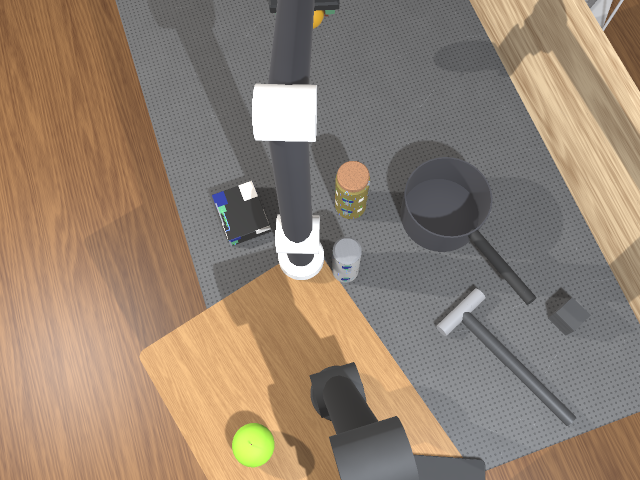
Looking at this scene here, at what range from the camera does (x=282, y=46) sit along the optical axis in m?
0.81

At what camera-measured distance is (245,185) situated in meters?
1.28

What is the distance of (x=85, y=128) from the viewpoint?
2346 millimetres

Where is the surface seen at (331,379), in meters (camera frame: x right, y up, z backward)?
(0.020, -0.237, -1.055)

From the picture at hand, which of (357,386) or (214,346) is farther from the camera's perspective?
(214,346)

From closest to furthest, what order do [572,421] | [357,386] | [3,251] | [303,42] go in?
[303,42] < [357,386] < [572,421] < [3,251]

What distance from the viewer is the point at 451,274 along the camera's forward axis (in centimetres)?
125.3

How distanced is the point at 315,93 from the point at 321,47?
2.407ft

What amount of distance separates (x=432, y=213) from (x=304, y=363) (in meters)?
0.41

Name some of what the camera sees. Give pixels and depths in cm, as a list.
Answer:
- box (241, 213): 126.4 cm
- hammer (502, 352): 117.6 cm

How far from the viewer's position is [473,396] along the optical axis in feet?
3.85

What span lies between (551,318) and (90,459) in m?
1.49

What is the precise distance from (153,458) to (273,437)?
998 millimetres

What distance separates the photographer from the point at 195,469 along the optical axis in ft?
6.38

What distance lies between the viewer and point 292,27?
0.83m

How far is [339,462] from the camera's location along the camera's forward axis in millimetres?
673

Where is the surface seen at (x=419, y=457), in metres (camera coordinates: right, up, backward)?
(0.181, -0.396, -1.132)

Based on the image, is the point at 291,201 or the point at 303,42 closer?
the point at 303,42
